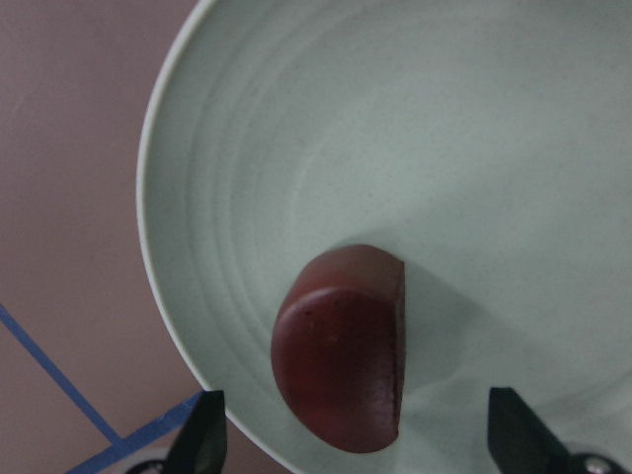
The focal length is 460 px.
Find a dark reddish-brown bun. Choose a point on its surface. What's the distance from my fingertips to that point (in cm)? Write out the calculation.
Where the fingertips would meet: pixel (354, 402), depth ≈ 16.0 cm
Dark reddish-brown bun: pixel (347, 347), depth ≈ 12.9 cm
Forward = object depth - fingertip depth = 12.9 - 16.0 = -3.1 cm
Right of the fingertips ≈ -0.4 cm
Down from the fingertips ≈ -2.7 cm
Straight-line distance = √(forward² + right² + down²) = √((-3.1)² + (-0.4)² + (-2.7)²) = 4.1 cm
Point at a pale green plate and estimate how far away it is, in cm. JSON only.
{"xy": [444, 149], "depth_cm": 13.7}
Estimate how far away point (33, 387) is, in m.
0.250
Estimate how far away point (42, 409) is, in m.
0.255
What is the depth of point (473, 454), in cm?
16.7
